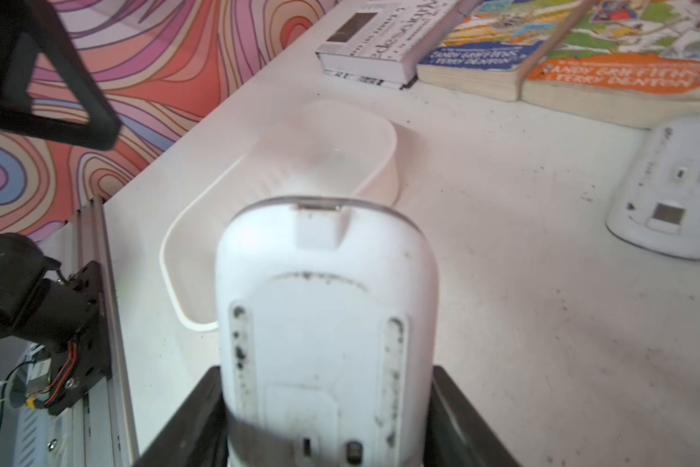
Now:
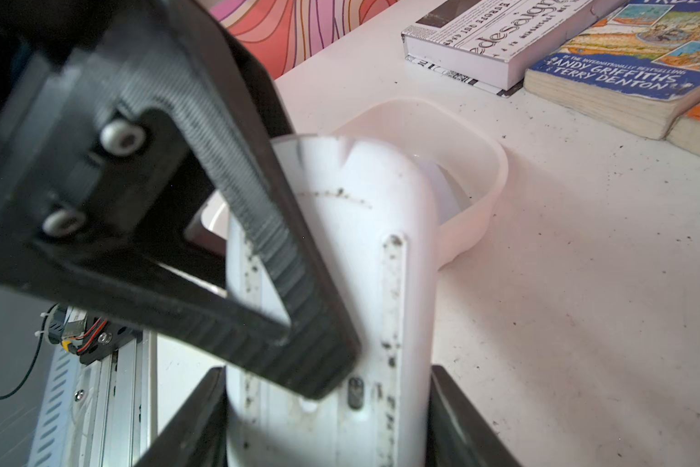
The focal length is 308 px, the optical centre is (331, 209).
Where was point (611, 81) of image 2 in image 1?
[475, 62]
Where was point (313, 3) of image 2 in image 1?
[236, 38]
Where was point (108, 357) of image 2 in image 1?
[78, 402]
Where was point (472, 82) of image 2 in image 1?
[379, 82]
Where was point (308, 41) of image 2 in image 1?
[237, 71]
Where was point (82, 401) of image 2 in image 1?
[57, 449]
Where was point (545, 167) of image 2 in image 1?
[441, 139]
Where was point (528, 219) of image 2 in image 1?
[432, 182]
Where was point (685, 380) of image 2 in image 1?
[546, 269]
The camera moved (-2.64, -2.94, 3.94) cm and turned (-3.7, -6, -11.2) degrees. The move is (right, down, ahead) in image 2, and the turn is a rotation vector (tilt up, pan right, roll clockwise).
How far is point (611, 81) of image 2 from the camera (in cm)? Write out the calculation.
Match in image 1: (475, 62)
Lens distortion: small, but non-square pixels can throw off triangulation
Estimated depth ≈ 27.3 cm
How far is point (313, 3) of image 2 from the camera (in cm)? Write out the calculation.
Match in image 1: (236, 38)
Lens distortion: small, but non-square pixels can throw off triangulation
Estimated depth ≈ 61.7 cm
